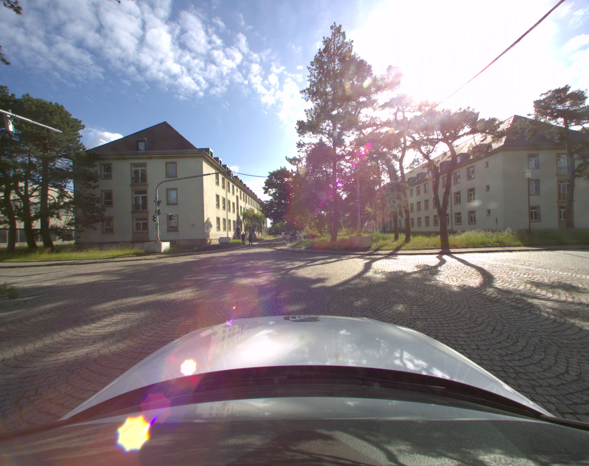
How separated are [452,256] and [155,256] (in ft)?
68.6

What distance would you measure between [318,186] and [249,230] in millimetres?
31640

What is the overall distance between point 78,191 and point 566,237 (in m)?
50.5

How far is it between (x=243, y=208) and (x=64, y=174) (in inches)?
1216

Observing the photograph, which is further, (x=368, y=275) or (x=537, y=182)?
(x=537, y=182)

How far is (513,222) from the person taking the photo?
96.7 feet

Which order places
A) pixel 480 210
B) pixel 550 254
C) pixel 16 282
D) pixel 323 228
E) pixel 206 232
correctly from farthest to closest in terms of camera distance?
pixel 323 228
pixel 480 210
pixel 206 232
pixel 550 254
pixel 16 282

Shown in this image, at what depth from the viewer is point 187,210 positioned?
28.7 metres

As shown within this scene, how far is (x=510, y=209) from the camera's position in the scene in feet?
96.7

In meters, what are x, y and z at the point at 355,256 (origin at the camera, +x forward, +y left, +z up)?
(13.24, -3.42, -1.47)

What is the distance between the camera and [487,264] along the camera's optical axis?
29.4ft

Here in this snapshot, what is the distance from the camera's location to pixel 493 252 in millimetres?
13322

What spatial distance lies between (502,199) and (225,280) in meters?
37.9

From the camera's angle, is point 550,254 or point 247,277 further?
point 550,254

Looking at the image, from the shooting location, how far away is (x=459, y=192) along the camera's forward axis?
129ft

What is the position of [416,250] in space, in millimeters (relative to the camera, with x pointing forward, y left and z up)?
(15613, -8334, -1285)

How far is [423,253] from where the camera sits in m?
14.3

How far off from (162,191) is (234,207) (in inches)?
619

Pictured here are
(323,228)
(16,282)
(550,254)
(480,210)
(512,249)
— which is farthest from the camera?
(323,228)

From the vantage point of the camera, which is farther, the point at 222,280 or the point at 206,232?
the point at 206,232

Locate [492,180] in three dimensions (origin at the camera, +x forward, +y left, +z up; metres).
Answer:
(31.30, -27.46, 7.15)

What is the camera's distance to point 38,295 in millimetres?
6338

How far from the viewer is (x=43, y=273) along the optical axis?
34.0 ft
